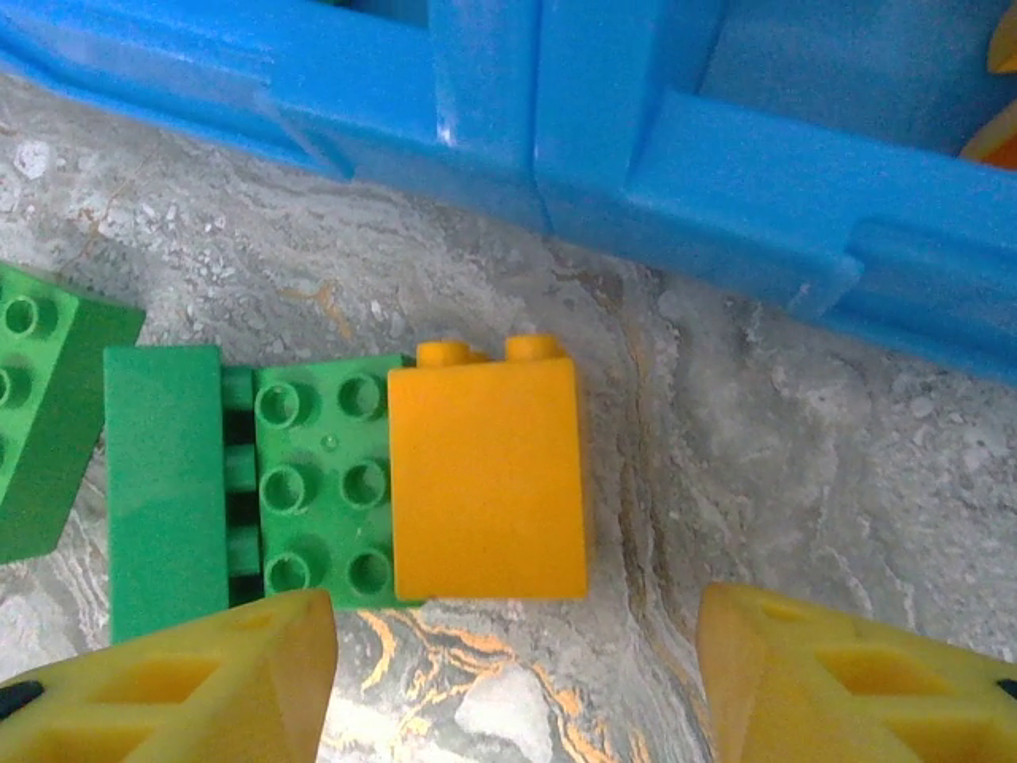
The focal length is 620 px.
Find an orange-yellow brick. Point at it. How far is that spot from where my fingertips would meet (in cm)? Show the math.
Where the fingertips would meet: pixel (517, 617), depth ~ 9.3 cm
Orange-yellow brick: pixel (488, 507), depth ~ 10.0 cm
Forward = object depth - fingertip depth = 10.0 - 9.3 = 0.7 cm
Right of the fingertips ~ -0.5 cm
Down from the fingertips ~ -1.5 cm
Straight-line distance = sqrt(forward**2 + right**2 + down**2) = sqrt(0.7**2 + (-0.5)**2 + (-1.5)**2) = 1.7 cm
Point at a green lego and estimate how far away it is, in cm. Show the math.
Pixel: (320, 412)
Edges: (332, 363), (332, 601)
Size in the image = 601 - 363 = 238 px
Real size ~ 4.5 cm
Depth = focal length * real size / size in the image = 620 * 4.5 / 238 = 11.7 cm
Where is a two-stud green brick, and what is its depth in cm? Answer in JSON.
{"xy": [196, 425], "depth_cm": 11.2}
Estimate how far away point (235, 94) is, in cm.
9.8
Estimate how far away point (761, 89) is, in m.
0.124
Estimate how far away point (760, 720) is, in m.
0.073
